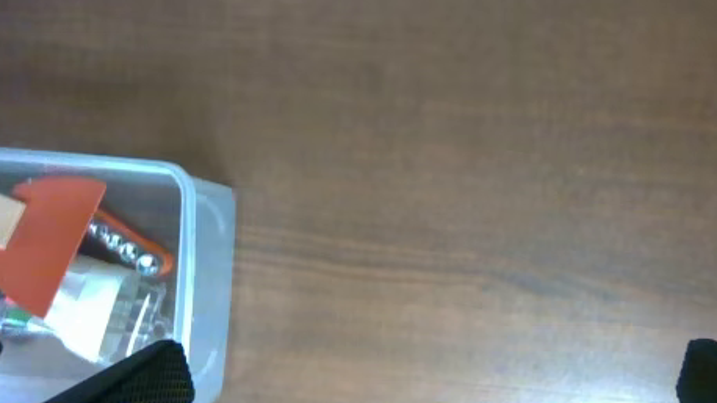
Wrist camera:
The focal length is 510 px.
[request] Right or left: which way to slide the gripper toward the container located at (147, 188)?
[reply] left
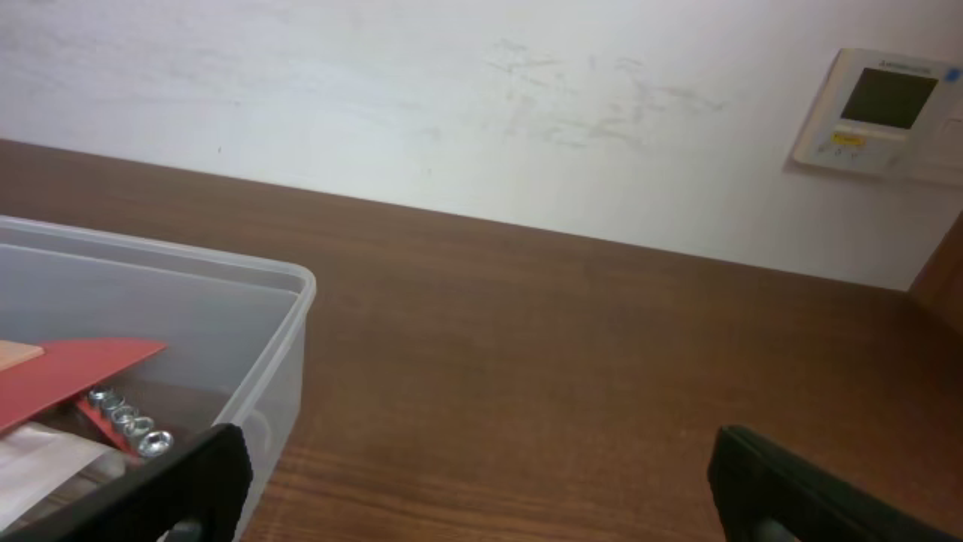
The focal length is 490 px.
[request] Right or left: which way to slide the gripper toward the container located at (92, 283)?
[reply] left
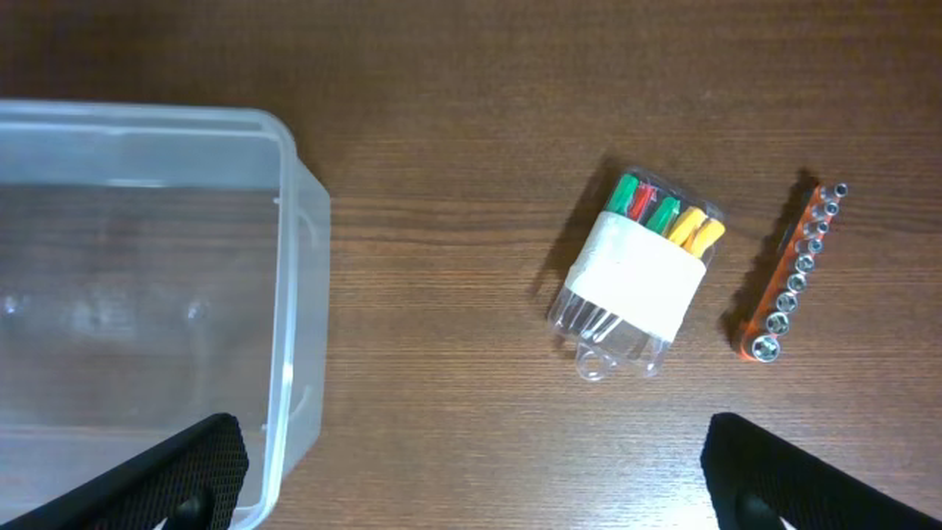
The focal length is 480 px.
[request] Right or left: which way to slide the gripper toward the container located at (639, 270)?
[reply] right
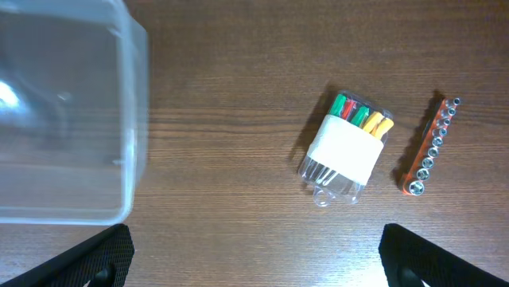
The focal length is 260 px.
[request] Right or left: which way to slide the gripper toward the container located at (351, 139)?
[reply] right
